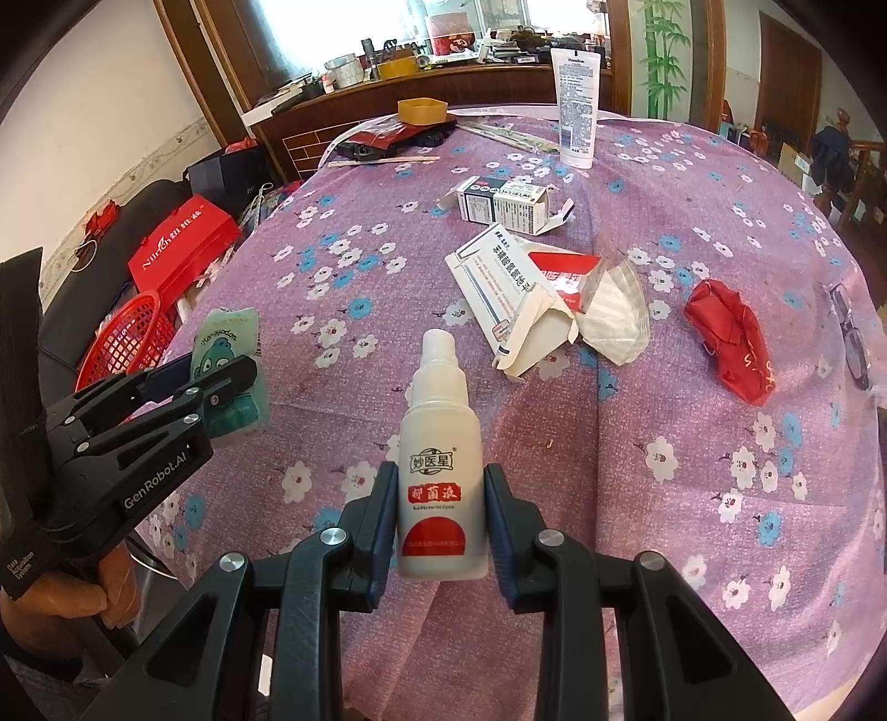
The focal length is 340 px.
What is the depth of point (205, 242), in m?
0.734
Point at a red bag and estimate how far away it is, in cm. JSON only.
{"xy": [728, 326], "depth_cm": 15.8}
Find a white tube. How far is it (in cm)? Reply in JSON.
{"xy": [577, 123], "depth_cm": 28.8}
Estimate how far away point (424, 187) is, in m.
0.356
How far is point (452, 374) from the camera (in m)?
0.129
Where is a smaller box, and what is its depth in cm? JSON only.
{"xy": [513, 203], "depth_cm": 25.7}
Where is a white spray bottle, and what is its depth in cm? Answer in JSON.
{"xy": [442, 517], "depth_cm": 9.8}
